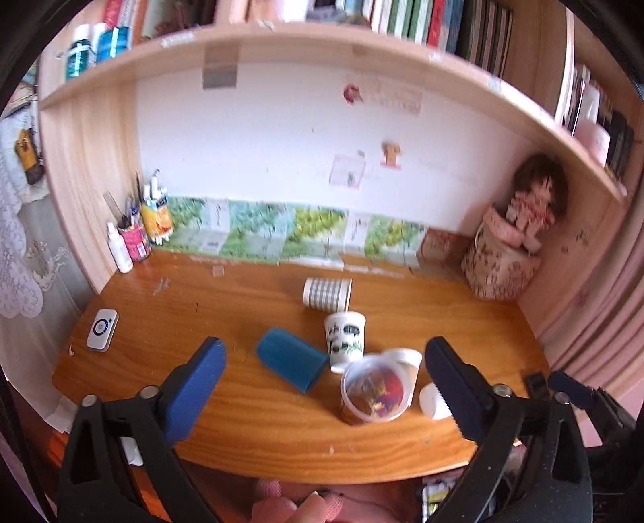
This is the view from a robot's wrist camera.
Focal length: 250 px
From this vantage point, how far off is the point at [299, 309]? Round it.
48 cm
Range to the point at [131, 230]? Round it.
45 cm
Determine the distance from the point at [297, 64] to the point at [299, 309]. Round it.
50 cm
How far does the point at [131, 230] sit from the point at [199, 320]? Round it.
29 cm
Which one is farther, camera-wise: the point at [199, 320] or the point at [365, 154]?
The point at [365, 154]
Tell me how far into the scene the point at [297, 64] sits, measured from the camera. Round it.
37 cm
